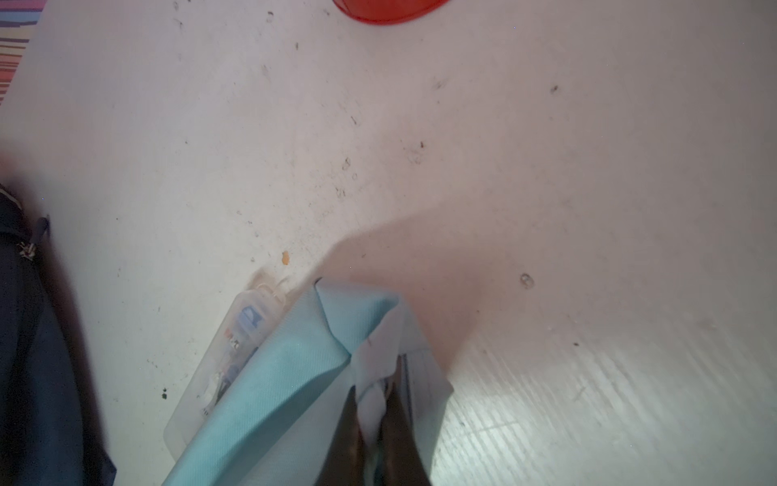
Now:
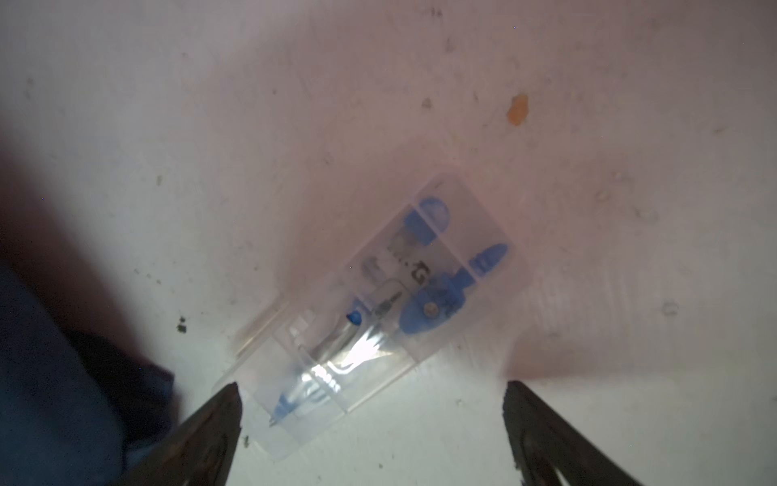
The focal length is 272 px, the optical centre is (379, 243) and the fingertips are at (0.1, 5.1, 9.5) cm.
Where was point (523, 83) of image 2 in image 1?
[285, 245]
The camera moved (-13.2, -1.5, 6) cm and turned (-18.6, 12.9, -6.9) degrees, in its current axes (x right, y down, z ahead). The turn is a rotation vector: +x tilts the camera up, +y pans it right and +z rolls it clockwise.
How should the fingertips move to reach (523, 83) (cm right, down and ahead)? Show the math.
Same point in image 1: (285, 245)
Lens distortion: small
With the camera's turn undone = (285, 245) rotated by (18.6, -12.9, 6.9) degrees = (206, 130)
Disparity in x = 206 - 523 = -317 px
Pixels from centre = 206 - 379 = -173 px
Depth = (focal length × move right - pixels from centre × move ahead) / disparity = (272 × (-13.2) - (-173) × 6) / (-317) = (-3590.4 - (-1038)) / (-317) = -2552.4 / (-317) = 8.1 cm
Right of the camera ≈ 4.3 cm
Down from the camera ≈ -4.4 cm
Offset = (right, down, depth) - fingertips = (4.3, -4.4, 8.1) - (0.1, 5.1, 9.5) = (4.2, -9.5, -1.4) cm
Is that point where the fingertips would close? no
